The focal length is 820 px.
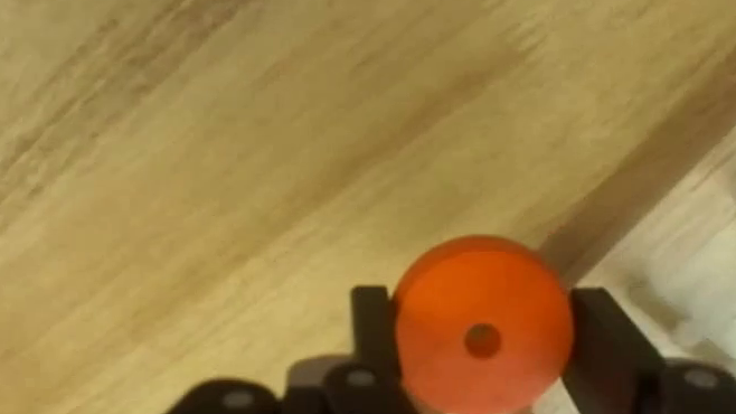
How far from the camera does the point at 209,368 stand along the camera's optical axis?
0.208 meters

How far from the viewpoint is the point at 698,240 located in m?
0.195

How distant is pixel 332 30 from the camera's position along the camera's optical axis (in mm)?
193

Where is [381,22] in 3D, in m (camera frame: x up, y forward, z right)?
(0.043, 0.194, 0.003)

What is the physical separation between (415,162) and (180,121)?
0.188 feet

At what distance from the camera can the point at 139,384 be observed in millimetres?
208

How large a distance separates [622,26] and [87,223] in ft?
0.447

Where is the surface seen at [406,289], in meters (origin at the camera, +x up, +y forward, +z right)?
(-0.016, 0.162, 0.007)

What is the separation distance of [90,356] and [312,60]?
94 mm

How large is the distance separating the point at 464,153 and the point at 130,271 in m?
0.088

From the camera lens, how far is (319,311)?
0.206m

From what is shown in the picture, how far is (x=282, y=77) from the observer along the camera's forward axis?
0.195m

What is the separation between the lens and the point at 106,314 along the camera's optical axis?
8.04 inches

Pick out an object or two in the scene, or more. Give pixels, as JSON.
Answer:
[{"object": "orange ring", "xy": [484, 293]}]

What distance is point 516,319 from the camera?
0.162 meters
